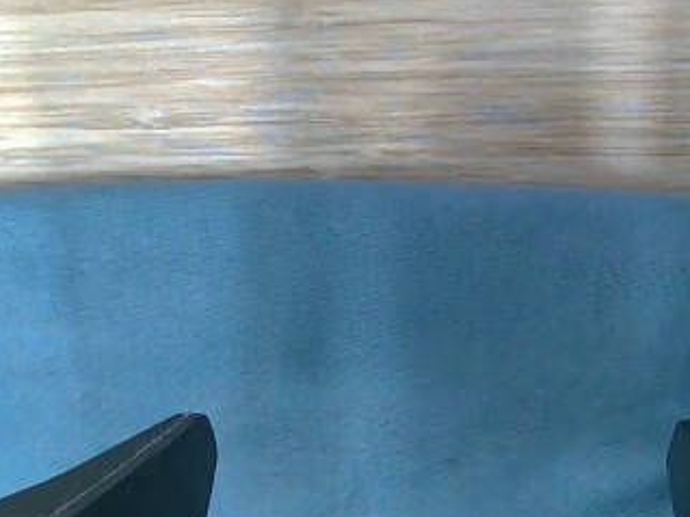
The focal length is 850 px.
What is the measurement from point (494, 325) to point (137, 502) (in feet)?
0.252

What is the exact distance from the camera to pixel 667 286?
15.0cm

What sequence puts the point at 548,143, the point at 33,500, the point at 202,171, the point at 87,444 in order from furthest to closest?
the point at 87,444 > the point at 202,171 > the point at 548,143 > the point at 33,500

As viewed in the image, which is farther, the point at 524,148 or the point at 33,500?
the point at 524,148

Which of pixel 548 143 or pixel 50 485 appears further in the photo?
pixel 548 143

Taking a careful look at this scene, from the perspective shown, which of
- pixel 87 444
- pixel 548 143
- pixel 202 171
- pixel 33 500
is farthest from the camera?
pixel 87 444

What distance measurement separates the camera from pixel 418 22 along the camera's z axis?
157 millimetres

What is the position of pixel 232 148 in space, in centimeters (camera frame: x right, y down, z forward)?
(-2.2, -2.2, 17.6)

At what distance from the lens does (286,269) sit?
0.579 feet

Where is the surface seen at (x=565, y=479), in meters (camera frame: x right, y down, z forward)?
(0.045, 0.045, 0.166)

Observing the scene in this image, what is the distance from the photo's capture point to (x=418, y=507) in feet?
0.584

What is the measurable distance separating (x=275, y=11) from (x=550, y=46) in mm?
52

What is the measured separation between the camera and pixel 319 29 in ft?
0.538

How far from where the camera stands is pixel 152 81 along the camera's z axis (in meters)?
0.178

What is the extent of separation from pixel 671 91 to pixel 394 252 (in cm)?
5.9

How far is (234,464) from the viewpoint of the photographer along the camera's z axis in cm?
19.1

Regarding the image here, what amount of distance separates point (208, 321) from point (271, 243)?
0.076 ft

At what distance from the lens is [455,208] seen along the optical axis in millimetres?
163

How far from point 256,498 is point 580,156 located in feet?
0.340

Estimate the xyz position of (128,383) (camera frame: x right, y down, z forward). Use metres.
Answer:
(-0.048, 0.028, 0.195)

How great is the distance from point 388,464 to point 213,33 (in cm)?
9.3

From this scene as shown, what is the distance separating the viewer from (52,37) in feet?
0.600
